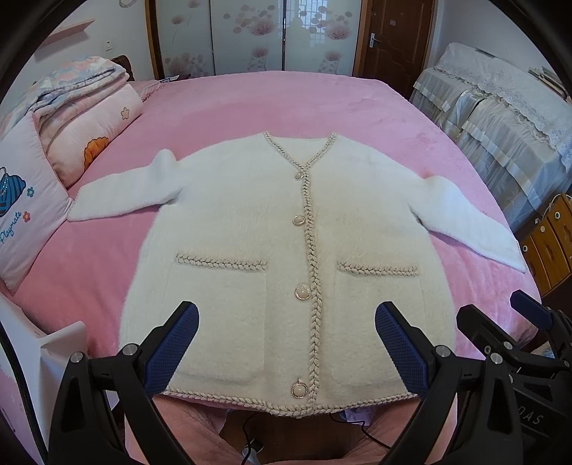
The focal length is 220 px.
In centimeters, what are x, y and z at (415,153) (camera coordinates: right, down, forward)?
(41.4, -28.2, 57.3)

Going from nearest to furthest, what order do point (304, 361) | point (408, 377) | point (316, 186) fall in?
point (408, 377)
point (304, 361)
point (316, 186)

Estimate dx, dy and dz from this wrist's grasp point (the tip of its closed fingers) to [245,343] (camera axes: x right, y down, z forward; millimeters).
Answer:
(-53, 100, 139)

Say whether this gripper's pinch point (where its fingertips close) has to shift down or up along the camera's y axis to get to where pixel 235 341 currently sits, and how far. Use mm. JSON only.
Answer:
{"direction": "down", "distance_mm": 98}

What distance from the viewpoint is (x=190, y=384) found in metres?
0.233

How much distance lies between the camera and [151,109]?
2.816ft

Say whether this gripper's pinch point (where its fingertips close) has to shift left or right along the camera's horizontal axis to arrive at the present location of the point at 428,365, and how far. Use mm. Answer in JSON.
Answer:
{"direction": "right", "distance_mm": 54}

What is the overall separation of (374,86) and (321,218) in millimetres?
1305

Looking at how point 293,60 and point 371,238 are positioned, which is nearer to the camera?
point 371,238

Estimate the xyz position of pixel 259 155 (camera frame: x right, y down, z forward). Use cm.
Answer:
(-6.5, -21.5, 51.4)

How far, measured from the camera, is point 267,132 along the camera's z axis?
0.578m

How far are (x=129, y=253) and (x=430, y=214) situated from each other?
62.7 cm

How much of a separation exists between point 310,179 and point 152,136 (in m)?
0.640

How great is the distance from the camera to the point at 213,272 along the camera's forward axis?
12.76 inches

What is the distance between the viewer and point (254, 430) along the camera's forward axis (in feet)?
1.908

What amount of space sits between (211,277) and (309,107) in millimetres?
762

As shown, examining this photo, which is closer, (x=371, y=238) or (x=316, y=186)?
(x=371, y=238)

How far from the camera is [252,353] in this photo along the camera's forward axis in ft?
0.860

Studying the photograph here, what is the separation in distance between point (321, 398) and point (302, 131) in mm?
669

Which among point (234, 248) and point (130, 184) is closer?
point (234, 248)

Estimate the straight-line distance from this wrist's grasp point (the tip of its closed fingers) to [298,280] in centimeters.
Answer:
19.2

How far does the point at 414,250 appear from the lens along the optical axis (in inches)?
14.11

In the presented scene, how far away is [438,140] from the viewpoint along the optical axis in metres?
0.657

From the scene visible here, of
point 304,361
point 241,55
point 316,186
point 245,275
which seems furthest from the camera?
point 241,55

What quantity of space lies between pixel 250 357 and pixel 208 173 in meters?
0.394

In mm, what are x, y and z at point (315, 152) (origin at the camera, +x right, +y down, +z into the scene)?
(78, -231, 531)

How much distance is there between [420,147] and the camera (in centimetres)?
60.2
